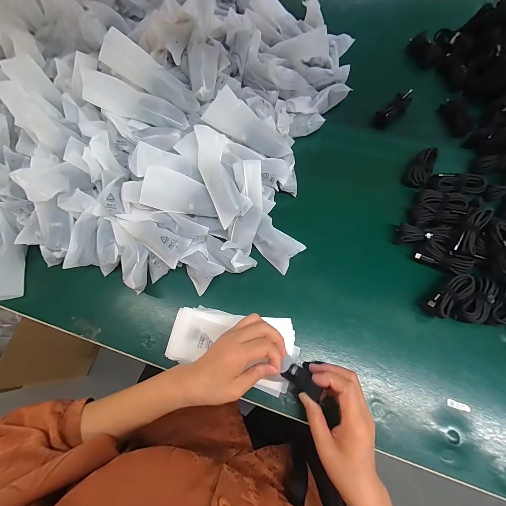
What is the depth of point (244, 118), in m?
0.43
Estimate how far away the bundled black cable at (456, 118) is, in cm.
50.5
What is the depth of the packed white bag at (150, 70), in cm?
41.4
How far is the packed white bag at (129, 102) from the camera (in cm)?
41.2
